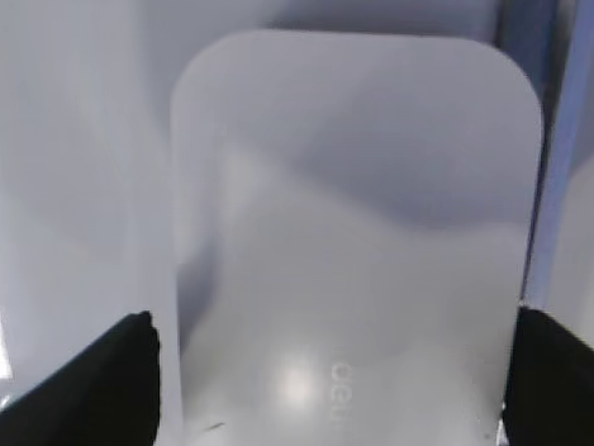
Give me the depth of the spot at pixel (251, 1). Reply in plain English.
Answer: The depth is 13.0 cm.
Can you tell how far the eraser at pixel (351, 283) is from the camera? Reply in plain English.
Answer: 11.0 cm, roughly.
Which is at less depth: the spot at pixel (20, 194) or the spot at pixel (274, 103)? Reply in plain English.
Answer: Closer: the spot at pixel (274, 103)
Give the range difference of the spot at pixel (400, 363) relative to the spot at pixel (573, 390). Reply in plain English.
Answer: The spot at pixel (400, 363) is farther by 2.7 cm.
